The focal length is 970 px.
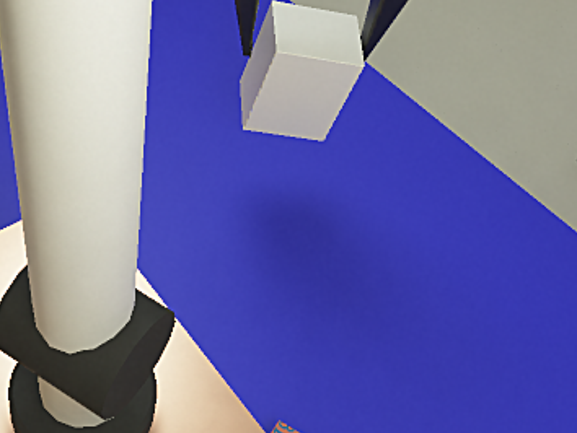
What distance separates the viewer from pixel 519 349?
2.937ft

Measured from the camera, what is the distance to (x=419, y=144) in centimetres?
102.6

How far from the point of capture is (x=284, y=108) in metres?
0.828

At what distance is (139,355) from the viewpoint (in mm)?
655

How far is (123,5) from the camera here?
1.299 ft

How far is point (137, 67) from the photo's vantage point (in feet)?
1.441

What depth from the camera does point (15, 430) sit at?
0.745 meters
